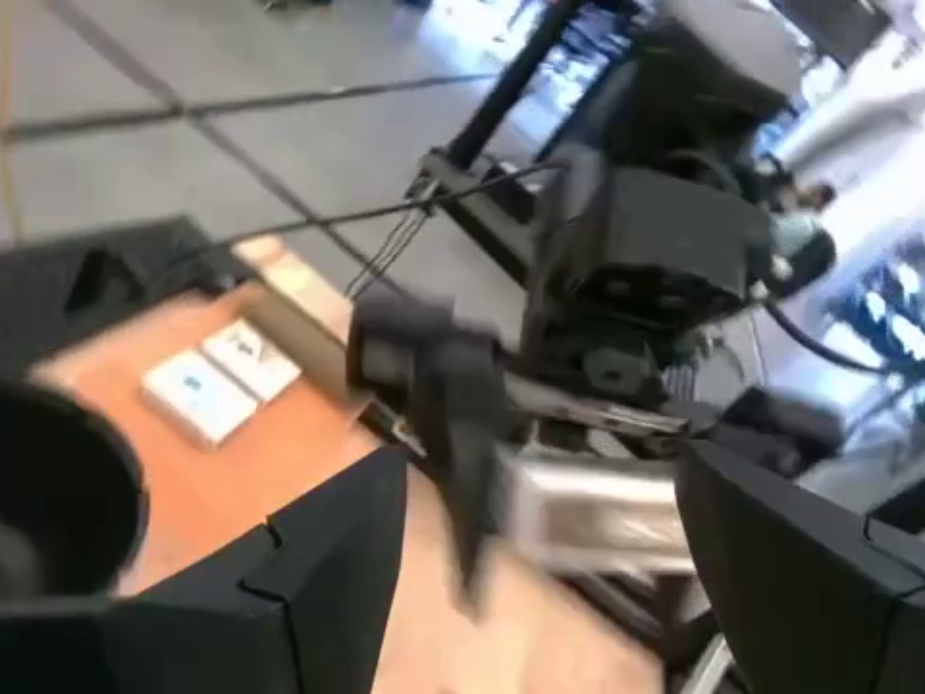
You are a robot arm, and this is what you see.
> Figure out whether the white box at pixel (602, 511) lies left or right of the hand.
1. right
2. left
1
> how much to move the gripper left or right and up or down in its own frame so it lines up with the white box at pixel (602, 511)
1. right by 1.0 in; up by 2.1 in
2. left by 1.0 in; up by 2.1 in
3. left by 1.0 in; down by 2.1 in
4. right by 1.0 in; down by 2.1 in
4
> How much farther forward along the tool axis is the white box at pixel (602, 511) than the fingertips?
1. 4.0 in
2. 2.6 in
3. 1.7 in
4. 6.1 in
2
